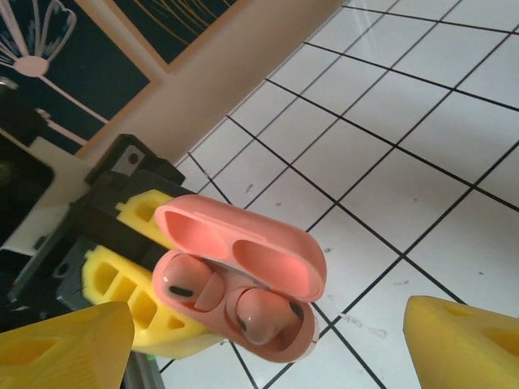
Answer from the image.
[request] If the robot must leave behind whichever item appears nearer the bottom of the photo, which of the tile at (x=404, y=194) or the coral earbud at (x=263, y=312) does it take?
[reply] the tile
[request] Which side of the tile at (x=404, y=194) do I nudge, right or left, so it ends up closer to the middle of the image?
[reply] right
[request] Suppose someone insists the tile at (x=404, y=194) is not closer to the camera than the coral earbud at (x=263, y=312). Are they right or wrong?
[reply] right
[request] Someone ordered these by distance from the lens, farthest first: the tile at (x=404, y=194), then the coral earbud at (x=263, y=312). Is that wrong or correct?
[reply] correct
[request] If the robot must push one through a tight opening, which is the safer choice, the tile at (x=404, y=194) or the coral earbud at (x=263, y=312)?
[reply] the coral earbud
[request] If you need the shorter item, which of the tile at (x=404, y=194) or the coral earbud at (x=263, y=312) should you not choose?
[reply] the tile
